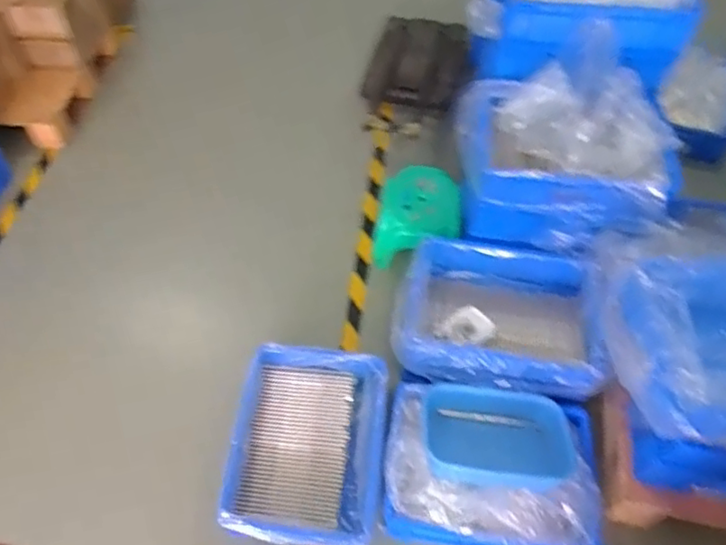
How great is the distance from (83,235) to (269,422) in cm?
78.3

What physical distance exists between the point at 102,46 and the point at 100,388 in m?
1.00

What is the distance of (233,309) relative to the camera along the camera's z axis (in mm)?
1825

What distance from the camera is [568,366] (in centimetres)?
123.0

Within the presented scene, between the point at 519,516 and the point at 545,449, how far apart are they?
0.451 feet

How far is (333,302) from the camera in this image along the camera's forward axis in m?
1.70

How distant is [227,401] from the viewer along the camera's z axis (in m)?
1.80

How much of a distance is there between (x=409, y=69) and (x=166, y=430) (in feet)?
4.29

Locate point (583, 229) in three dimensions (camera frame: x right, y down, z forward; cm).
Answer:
(47.5, -9.3, 135.1)

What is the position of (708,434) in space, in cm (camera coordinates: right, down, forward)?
(52.9, 25.0, 97.0)

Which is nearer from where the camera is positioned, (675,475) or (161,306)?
(675,475)

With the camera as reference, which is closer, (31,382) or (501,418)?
(501,418)

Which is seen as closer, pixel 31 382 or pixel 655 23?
pixel 655 23

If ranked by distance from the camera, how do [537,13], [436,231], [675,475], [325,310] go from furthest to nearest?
[325,310] > [436,231] > [537,13] > [675,475]

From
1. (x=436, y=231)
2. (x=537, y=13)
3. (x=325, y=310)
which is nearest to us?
(x=537, y=13)

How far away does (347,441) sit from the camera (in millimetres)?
1290

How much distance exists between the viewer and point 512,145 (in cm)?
131.1

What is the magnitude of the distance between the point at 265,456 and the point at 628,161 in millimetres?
969

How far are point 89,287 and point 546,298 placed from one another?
4.061 feet

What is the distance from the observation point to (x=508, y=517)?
1.15 metres

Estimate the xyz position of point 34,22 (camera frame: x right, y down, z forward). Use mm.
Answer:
(-826, -628, 1460)

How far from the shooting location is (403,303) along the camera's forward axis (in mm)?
1384

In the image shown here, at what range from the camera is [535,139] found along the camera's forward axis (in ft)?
4.22
